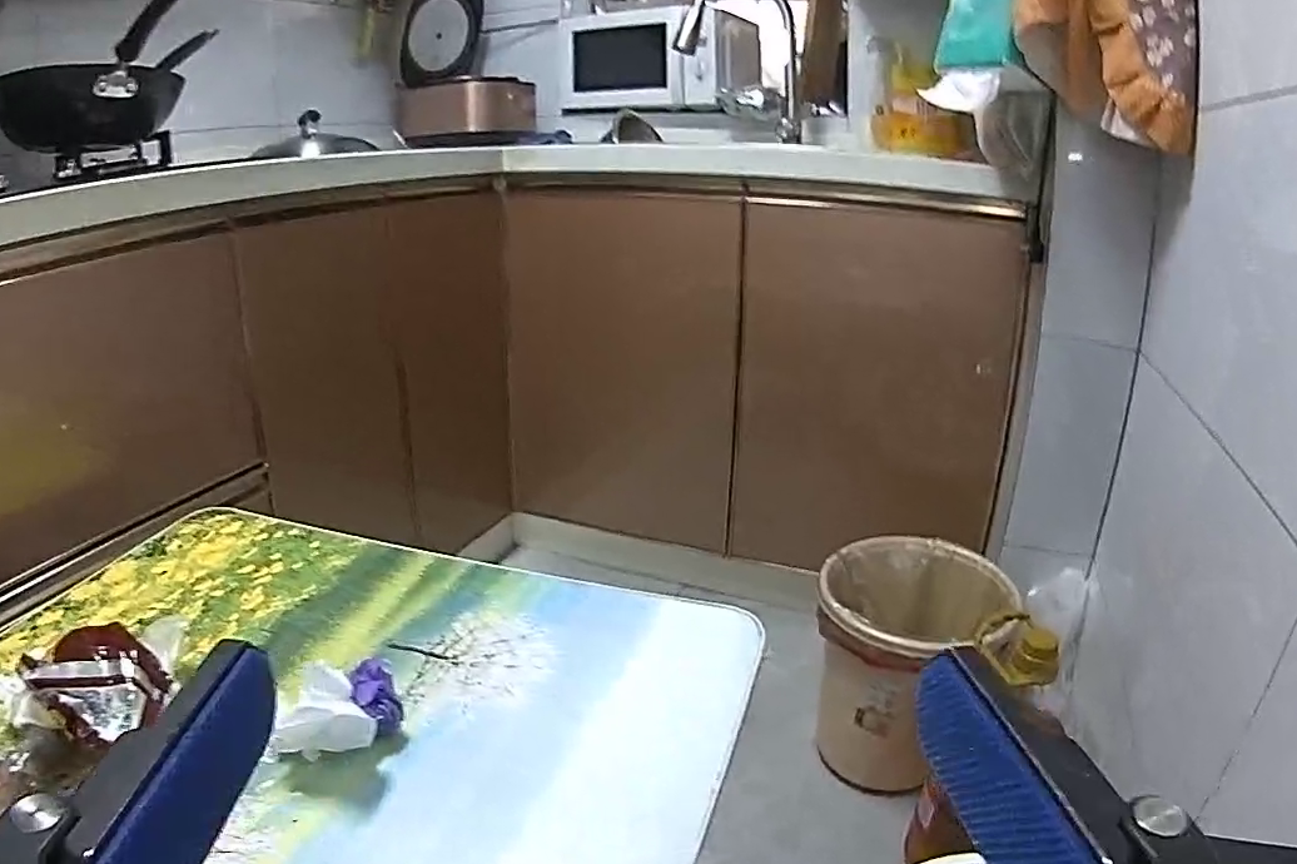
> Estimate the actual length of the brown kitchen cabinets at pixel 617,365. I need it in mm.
620 mm
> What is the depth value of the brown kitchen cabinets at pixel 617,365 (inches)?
52.9 in
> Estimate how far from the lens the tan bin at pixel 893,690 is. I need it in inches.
33.0 in
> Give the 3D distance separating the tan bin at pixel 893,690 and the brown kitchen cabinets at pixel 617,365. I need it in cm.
73.1 cm
